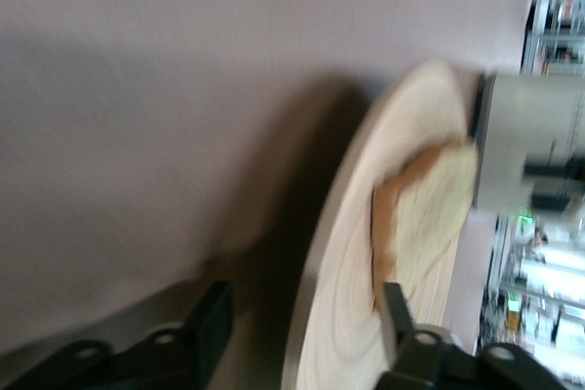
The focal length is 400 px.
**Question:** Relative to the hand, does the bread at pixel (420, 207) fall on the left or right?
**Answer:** Right

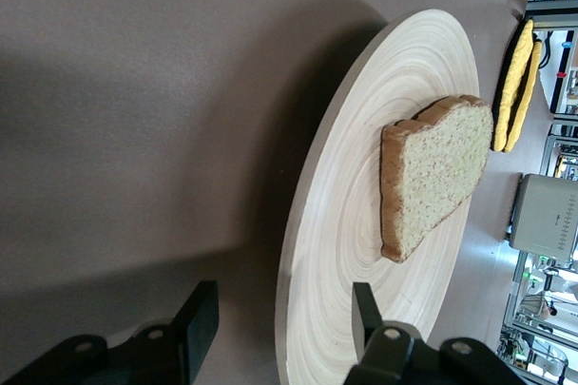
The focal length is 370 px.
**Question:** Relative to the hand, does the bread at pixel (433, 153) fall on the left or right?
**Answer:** Right

